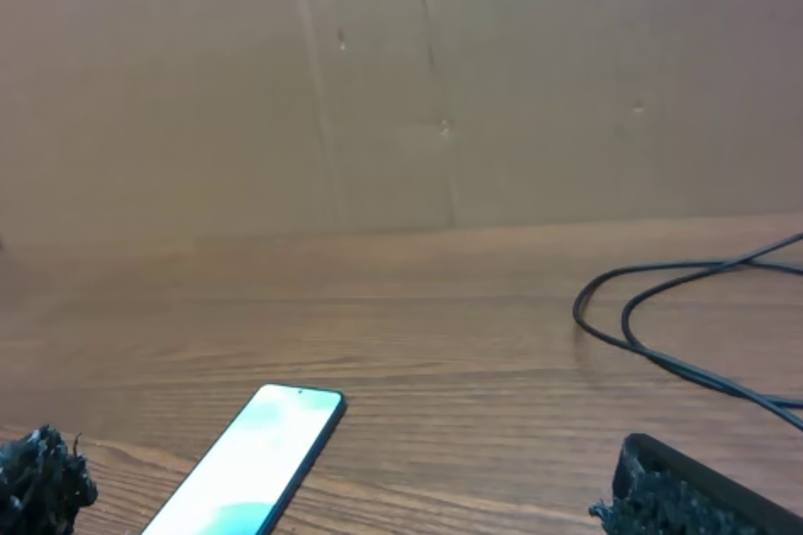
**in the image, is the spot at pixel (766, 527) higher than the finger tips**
No.

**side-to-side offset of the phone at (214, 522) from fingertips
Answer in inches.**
3 in left to line up with the phone at (214, 522).

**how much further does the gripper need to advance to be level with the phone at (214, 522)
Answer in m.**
Approx. 0.16 m.

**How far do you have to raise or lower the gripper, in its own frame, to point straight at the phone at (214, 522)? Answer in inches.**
The TCP, moving up or down in the end effector's frame to center on the phone at (214, 522), needs to go 8 in down.

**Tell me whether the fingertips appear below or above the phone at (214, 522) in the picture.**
In the picture, the fingertips are above the phone at (214, 522).

